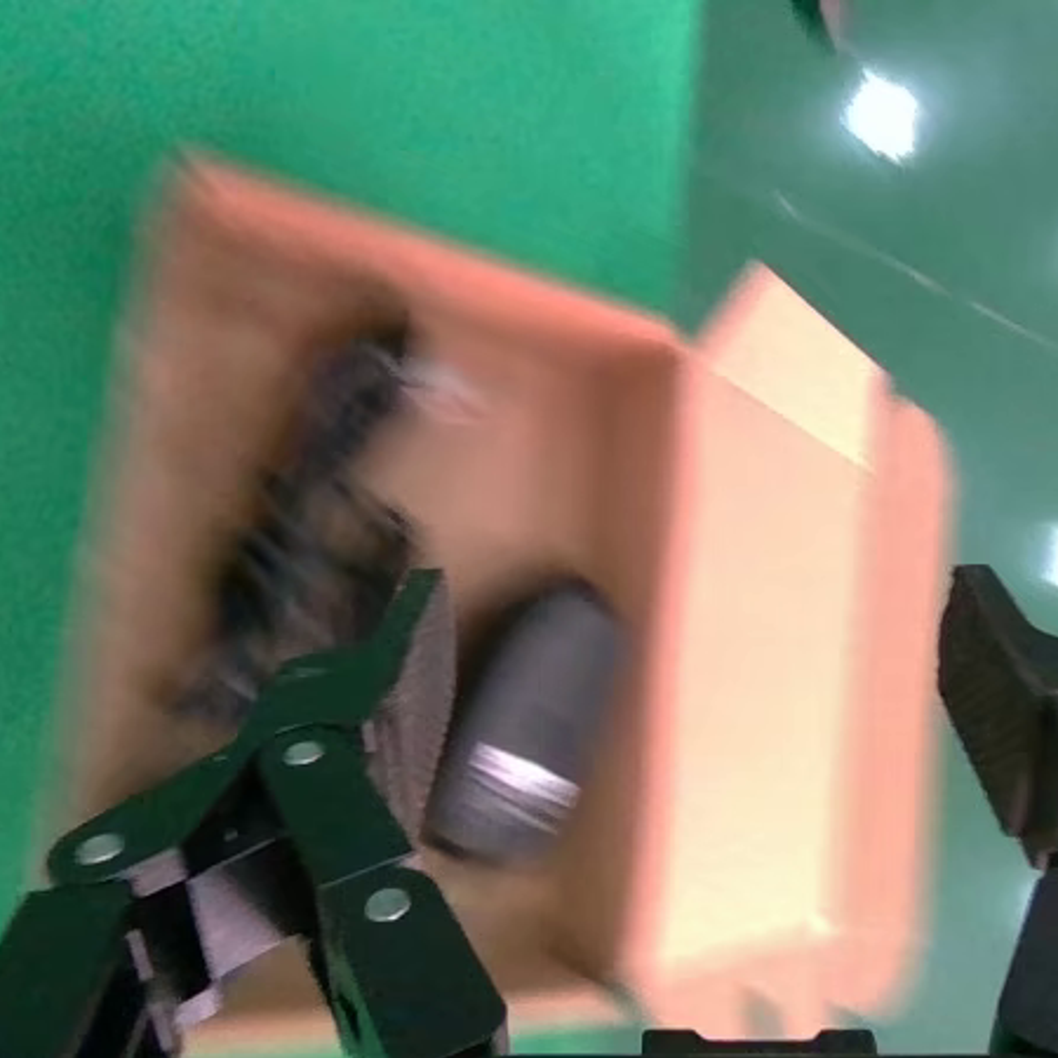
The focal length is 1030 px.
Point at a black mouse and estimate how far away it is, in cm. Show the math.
Position in the image: (490, 812)
Edges: (485, 859), (578, 581)
Apparent size = √((578 − 485)² + (859 − 581)²) = 293 px
True size ≈ 10.0 cm
Depth = focal length × true size / apparent size = 1030 × 10.0 / 293 = 35.2 cm
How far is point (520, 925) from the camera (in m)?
0.355
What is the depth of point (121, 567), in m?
0.286
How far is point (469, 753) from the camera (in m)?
0.328
